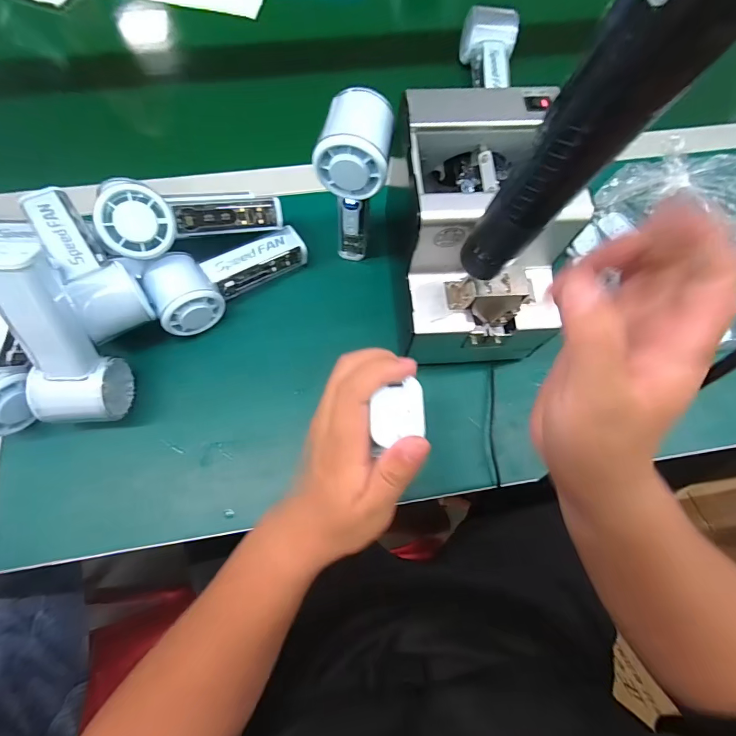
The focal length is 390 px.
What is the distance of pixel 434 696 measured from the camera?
244mm

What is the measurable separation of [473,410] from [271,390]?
0.724 ft

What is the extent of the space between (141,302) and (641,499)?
1.247ft

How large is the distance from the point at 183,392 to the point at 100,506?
0.412 ft

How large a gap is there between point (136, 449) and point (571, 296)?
0.389 m

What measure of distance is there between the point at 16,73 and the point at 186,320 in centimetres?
77.8

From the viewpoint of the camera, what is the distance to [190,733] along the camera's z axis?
23.4 cm

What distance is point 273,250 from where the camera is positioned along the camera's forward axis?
390 mm

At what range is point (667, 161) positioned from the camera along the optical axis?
1.487 ft

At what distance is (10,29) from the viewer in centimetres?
69.1

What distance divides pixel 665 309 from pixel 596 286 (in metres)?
0.040

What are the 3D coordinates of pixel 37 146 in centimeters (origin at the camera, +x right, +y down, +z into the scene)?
(-65.6, -44.0, 77.2)

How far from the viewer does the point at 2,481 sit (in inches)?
12.92

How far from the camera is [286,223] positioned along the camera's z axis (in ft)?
1.308

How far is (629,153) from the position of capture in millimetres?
471

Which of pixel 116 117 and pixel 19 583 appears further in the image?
pixel 116 117

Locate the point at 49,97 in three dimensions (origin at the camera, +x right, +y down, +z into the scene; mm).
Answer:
(-629, -533, 769)

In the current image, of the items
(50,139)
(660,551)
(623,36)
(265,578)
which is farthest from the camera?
(50,139)

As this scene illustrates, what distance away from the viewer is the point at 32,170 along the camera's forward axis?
77.1cm

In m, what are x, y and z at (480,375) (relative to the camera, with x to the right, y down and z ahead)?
(0.102, 0.007, 0.361)

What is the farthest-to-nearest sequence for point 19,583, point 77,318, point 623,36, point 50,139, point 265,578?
point 50,139 > point 19,583 > point 77,318 > point 265,578 > point 623,36

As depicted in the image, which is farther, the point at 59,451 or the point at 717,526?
the point at 717,526

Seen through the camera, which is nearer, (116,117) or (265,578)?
(265,578)
